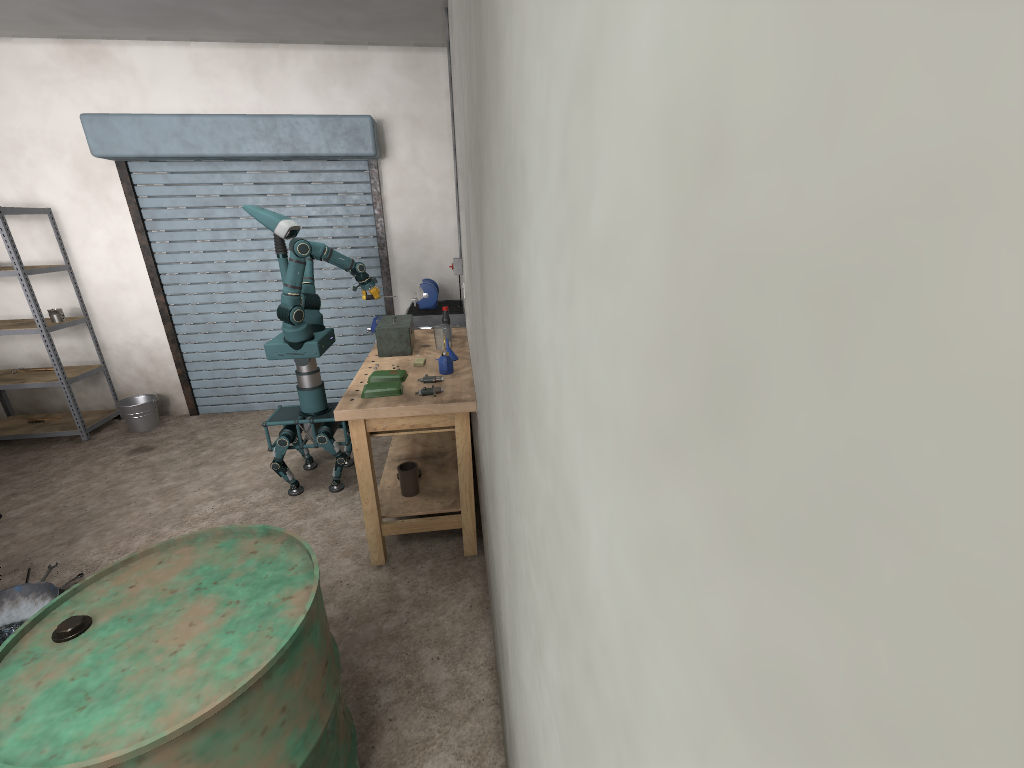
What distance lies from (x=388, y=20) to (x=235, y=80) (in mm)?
1317

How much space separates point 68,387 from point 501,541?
14.225 ft

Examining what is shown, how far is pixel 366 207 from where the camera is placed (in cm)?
371.2

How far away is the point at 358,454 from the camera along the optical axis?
204.1cm

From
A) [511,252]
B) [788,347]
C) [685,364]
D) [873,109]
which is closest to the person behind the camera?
[873,109]

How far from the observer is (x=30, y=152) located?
332.4cm

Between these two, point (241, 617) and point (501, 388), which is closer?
point (501, 388)

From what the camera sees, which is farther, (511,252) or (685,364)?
(511,252)

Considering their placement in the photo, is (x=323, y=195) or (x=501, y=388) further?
(x=323, y=195)

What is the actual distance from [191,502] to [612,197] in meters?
3.455

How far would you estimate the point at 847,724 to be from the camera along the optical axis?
0.256ft

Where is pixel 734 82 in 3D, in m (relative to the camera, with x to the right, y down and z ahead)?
(0.049, -0.066, 0.097)

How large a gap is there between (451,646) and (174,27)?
419.0 cm

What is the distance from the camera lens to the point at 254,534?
1.186 m

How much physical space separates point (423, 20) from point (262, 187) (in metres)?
1.755

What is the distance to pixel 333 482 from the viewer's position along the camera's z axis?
9.427 feet

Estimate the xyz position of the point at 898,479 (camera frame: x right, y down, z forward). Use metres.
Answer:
(0.057, 0.014, 0.066)

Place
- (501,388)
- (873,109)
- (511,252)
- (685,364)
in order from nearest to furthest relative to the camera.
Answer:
(873,109) < (685,364) < (511,252) < (501,388)

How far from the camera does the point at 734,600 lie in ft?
0.360

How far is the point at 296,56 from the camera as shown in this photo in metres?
3.330

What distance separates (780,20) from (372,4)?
11.824 feet

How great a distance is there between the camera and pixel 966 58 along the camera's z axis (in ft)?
0.178

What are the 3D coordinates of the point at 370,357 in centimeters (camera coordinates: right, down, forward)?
(-85.1, -15.9, 267.2)
